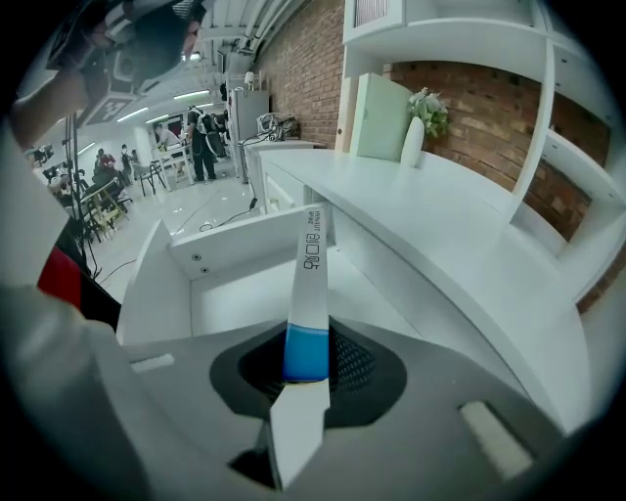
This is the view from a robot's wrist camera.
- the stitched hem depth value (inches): no stitched hem in view
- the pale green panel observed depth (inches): 17.0
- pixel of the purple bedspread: not visible
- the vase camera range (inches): 17.8
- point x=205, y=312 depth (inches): 7.0
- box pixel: x=311, y=274
